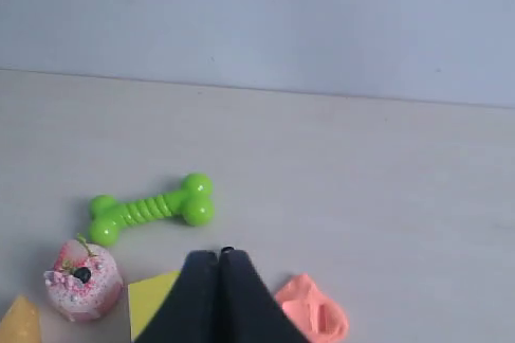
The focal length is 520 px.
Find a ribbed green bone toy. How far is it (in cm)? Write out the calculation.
Position in the image: (189, 201)
Opposite edges: (91, 223), (208, 196)
Apparent span = sqrt((208 - 91)^2 + (223 - 196)^2) = 120 px
Real span ≈ 12.5 cm
Depth = focal length * real span / apparent span = 520 * 12.5 / 120 = 54.2 cm
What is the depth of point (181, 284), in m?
0.098
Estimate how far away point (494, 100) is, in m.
0.534
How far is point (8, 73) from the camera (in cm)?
80.6
